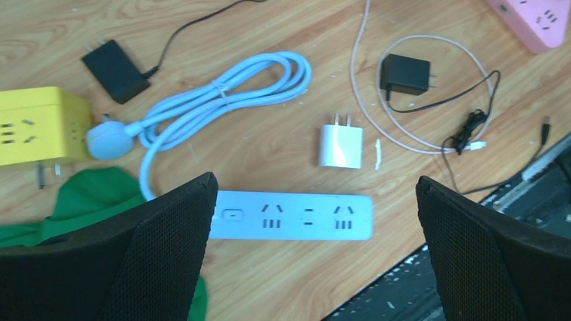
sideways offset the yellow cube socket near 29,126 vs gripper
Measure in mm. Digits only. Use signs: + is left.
225
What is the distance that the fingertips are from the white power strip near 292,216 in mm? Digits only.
178
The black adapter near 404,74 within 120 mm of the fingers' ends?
no
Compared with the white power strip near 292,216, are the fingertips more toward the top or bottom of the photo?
top
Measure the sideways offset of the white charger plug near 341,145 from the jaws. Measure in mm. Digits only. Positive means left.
-24
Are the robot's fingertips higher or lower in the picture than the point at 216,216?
higher
